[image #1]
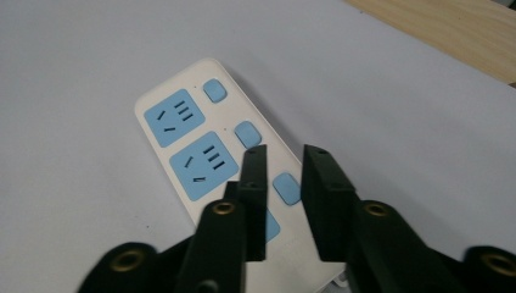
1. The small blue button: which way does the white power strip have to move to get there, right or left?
Right
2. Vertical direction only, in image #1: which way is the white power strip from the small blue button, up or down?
Up
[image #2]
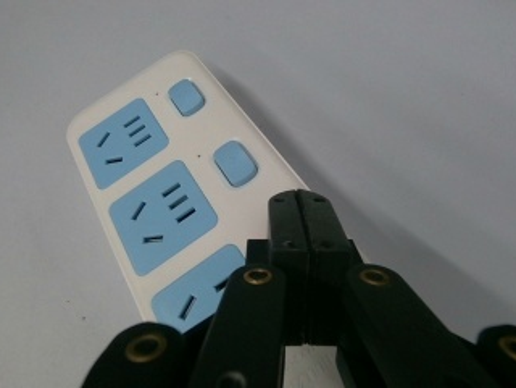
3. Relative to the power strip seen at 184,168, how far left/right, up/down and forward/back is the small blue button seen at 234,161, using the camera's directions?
19 millimeters right; 3 millimeters up; 4 millimeters back
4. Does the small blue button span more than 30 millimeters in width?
No
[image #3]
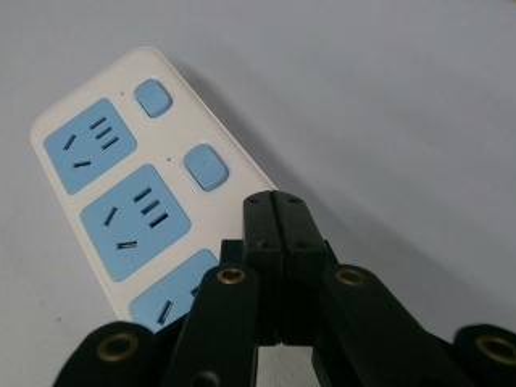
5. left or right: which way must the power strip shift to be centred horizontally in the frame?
Right
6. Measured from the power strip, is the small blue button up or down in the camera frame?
Up
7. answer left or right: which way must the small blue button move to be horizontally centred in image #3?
Right
